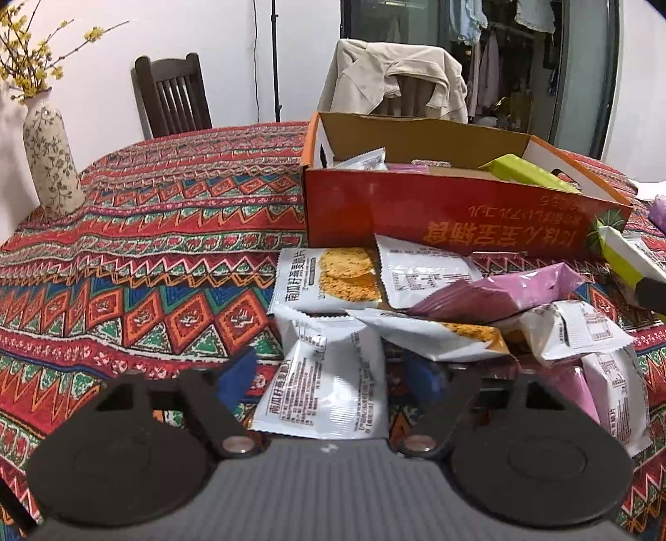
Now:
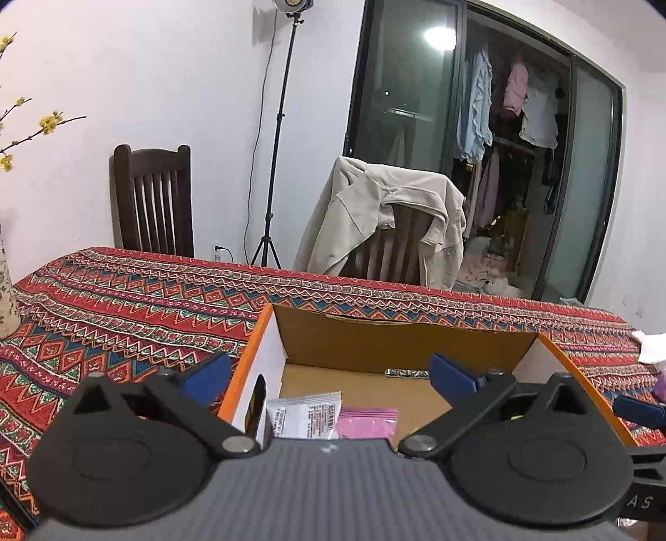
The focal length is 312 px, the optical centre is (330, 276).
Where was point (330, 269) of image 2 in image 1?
hidden
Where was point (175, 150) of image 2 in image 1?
[184, 58]
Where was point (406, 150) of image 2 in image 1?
[402, 37]
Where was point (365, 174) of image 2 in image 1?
[367, 51]
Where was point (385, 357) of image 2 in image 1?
[410, 148]
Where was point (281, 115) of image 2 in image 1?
[275, 15]
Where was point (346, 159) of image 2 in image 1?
[347, 41]
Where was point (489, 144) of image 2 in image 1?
[485, 26]
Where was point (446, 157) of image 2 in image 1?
[442, 40]
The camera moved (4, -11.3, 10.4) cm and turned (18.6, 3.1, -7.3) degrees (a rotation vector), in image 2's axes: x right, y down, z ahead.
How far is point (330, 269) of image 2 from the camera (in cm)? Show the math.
Same point in image 1: hidden, so can't triangulate
Depth ≈ 106.3 cm
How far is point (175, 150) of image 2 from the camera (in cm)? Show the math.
Same point in image 1: (184, 58)
Lens distortion: too large to triangulate
Depth ≈ 88.3 cm
